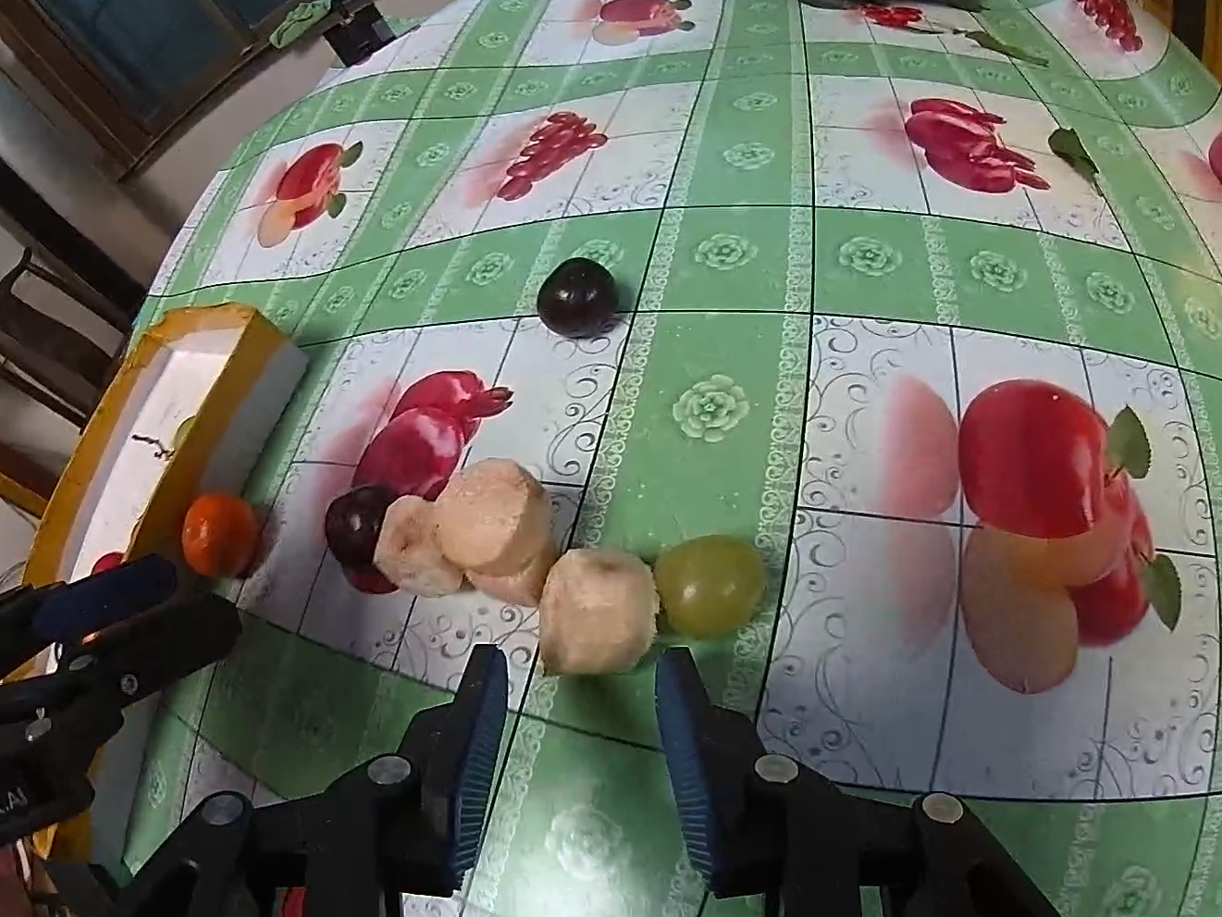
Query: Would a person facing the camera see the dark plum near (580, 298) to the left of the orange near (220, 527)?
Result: yes
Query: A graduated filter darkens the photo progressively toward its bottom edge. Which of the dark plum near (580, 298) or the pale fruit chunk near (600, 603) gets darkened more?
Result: the pale fruit chunk
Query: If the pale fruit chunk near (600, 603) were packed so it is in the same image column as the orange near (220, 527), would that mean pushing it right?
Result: no
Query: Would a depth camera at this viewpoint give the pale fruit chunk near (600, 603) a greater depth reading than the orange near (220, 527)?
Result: no
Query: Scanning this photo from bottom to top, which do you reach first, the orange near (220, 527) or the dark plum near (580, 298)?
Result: the orange
